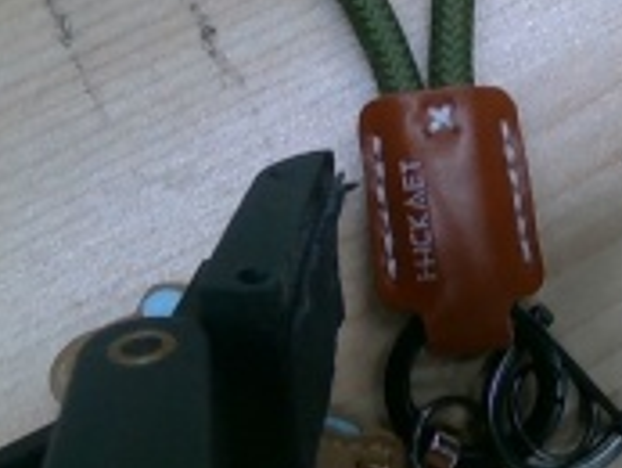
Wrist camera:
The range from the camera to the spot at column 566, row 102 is 12.5 centimeters.
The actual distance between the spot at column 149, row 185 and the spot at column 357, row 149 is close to 3.4 centimeters.
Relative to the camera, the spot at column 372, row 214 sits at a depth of 11.9 centimeters.
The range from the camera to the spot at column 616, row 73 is 12.4 centimeters.
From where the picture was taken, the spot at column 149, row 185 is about 13.0 centimeters away.
